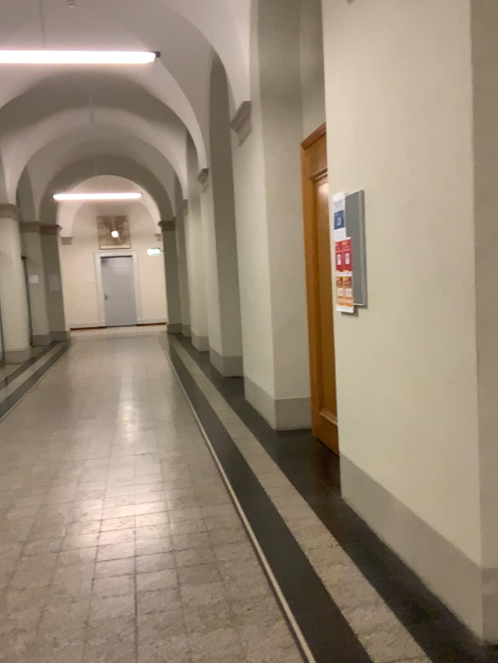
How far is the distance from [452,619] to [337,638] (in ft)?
1.54

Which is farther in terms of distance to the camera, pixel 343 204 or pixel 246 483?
pixel 246 483

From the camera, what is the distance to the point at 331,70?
369 centimetres

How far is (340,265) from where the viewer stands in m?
3.68

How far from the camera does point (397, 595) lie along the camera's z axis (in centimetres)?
277

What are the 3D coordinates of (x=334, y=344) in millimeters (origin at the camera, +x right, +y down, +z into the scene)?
(541, 79, 4065)

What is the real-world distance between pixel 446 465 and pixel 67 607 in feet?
5.73

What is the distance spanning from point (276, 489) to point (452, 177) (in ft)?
8.25

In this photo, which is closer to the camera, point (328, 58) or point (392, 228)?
point (392, 228)

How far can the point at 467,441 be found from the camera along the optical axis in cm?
239

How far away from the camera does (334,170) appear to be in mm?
3682

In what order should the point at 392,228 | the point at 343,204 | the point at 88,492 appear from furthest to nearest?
the point at 88,492 → the point at 343,204 → the point at 392,228

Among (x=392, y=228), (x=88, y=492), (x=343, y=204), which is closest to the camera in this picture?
(x=392, y=228)

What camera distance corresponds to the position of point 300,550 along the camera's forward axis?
3280 millimetres

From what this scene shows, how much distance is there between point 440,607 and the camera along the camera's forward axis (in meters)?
2.62

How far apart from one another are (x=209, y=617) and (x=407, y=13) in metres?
2.65

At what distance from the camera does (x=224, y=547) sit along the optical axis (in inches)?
132

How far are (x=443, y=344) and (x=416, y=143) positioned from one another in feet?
2.75

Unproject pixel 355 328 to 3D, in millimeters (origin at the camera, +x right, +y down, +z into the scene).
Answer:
(596, -15, 3580)

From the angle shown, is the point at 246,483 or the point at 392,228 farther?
the point at 246,483

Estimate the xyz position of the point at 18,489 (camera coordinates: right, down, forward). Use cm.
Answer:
(-160, 110, 445)

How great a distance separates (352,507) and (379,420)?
2.53ft

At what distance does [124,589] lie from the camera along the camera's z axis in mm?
2954
